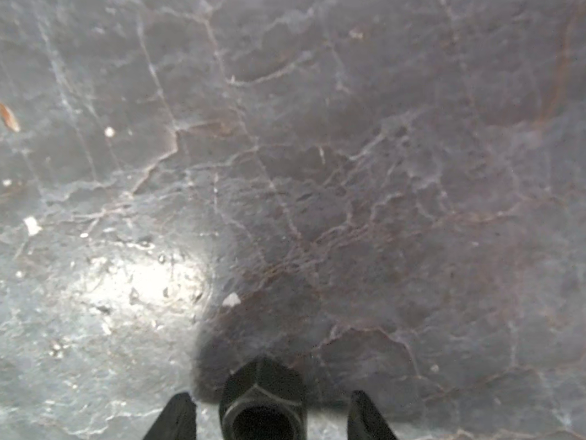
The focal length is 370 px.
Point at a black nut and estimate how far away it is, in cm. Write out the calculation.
Pixel: (264, 393)
Opposite edges: (219, 410), (306, 410)
Apparent span = 306 − 219 = 87 px
Actual span ≈ 2.1 cm
Distance from the camera = focal length × actual span ÷ apparent span = 370 × 2.1 ÷ 87 = 8.9 cm
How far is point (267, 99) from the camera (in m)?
0.08
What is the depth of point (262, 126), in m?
0.08
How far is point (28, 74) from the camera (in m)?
0.08
